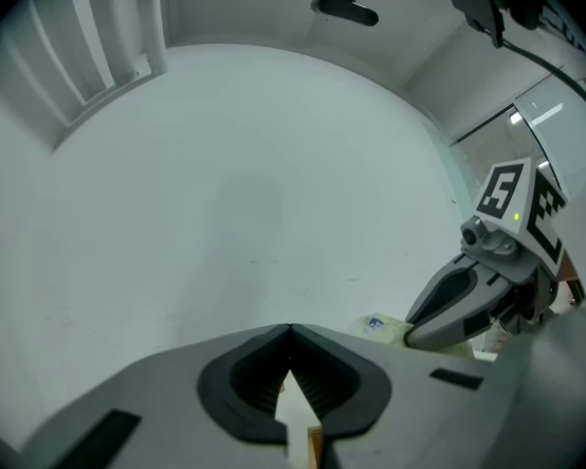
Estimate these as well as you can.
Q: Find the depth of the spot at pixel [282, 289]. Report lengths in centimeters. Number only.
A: 35.4
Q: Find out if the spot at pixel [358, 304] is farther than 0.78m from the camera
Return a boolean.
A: False
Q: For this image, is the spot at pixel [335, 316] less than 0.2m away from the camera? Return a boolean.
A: False
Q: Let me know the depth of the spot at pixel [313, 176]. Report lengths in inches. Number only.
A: 17.7
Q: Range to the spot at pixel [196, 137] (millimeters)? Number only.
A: 374
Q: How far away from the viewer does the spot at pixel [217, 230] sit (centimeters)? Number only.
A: 33.9
